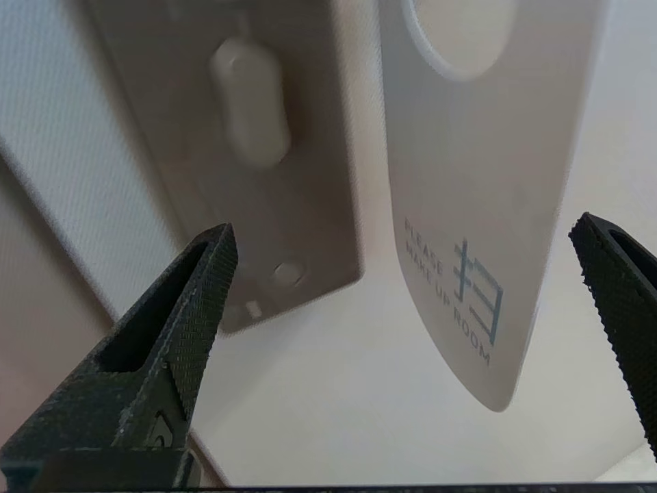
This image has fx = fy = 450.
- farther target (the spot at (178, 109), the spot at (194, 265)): the spot at (178, 109)
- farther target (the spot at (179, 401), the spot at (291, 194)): the spot at (291, 194)
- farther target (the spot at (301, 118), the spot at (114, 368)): the spot at (301, 118)
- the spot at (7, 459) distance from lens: 0.064 m
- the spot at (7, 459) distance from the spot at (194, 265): 0.053 m
